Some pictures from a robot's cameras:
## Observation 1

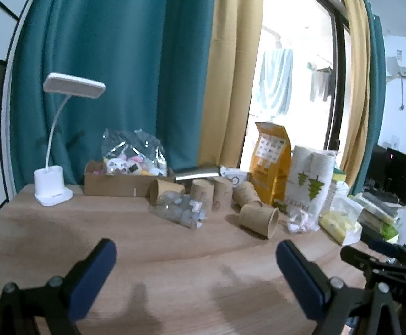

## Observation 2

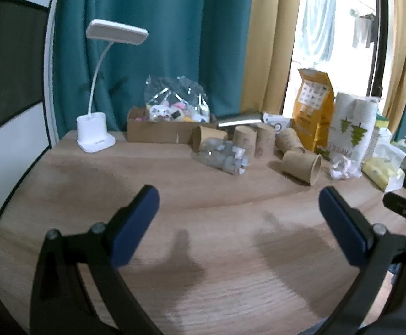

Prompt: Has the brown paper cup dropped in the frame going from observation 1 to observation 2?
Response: no

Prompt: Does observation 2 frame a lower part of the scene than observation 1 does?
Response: yes

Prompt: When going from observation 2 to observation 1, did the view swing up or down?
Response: up

